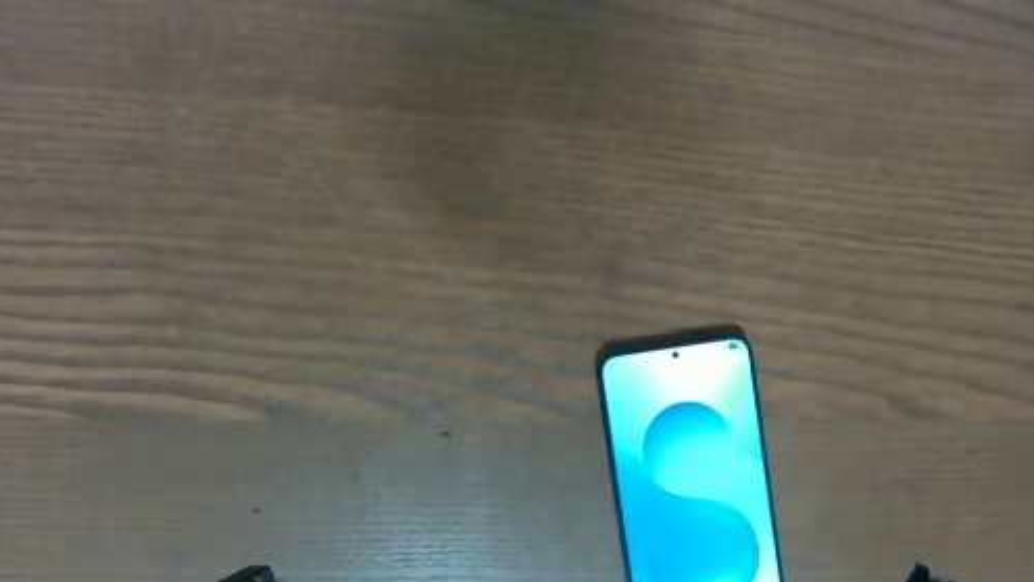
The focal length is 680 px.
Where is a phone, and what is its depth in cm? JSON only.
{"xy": [688, 462], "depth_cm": 31.9}
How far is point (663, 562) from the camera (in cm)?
31.8
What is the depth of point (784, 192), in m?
0.336
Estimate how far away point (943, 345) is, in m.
0.349
